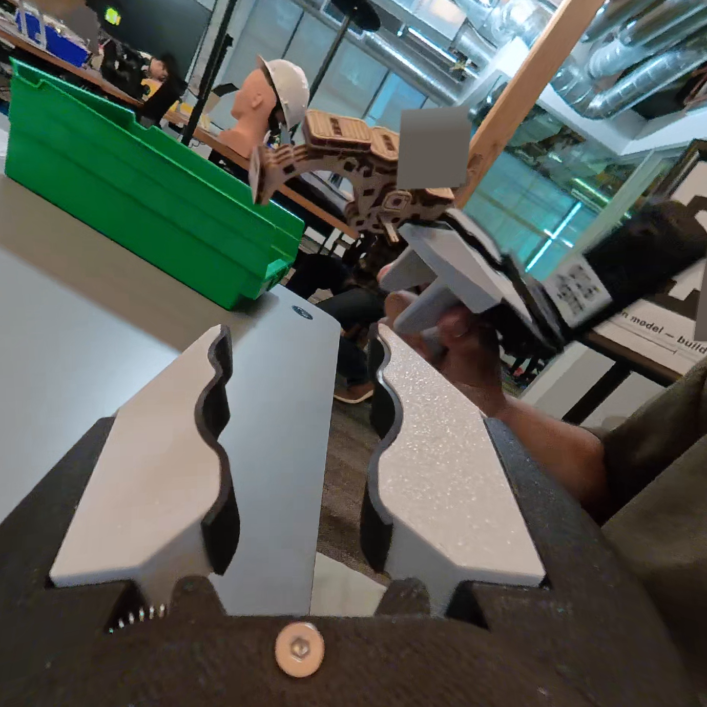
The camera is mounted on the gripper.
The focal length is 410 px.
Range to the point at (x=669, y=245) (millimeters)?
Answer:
250
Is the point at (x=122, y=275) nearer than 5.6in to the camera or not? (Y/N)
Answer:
N
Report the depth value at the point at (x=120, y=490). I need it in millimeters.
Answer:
69
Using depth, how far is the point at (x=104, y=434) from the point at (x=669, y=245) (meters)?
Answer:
0.289
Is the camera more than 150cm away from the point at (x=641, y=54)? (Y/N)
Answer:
Y
